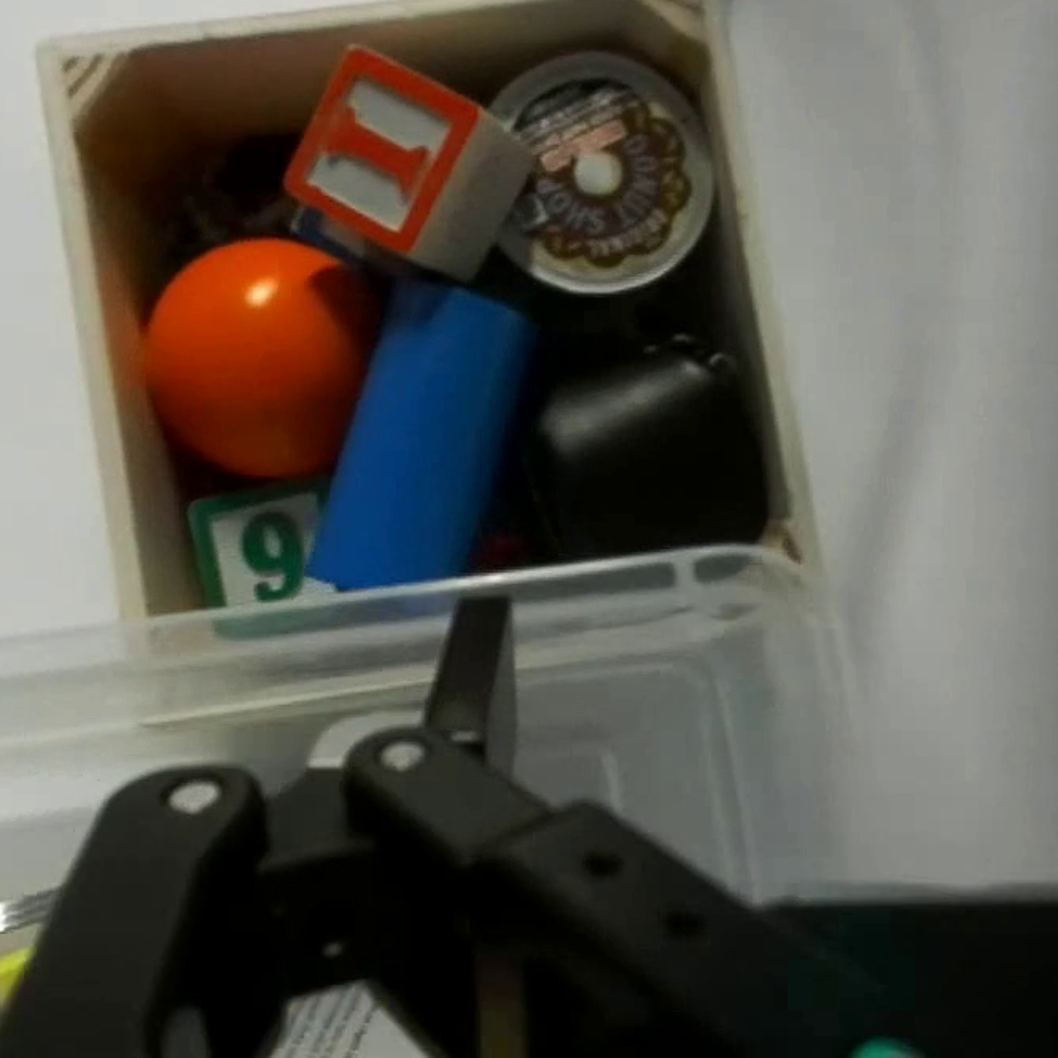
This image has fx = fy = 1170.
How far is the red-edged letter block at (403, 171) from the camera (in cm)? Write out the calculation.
Physical size ≈ 3.9 cm
Endpoints: (308, 123), (504, 223)
Size in the image = √((504 − 308)² + (223 − 123)²) = 220 px
Depth = focal length × physical size ÷ size in the image = 1170 × 3.9 ÷ 220 = 20.7 cm
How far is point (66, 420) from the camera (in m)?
0.275
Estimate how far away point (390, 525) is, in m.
0.219
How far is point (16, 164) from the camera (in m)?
0.278
